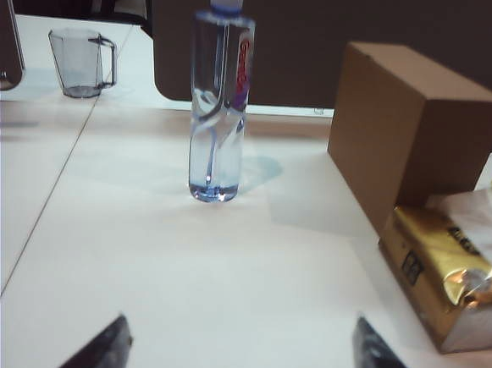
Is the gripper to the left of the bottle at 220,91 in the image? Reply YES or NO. NO.
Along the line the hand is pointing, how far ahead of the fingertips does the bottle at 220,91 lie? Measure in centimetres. About 33.3 centimetres.
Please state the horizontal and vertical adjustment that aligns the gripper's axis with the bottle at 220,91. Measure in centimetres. Left: 5.5 centimetres, then down: 3.8 centimetres.
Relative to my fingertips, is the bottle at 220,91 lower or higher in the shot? Higher.
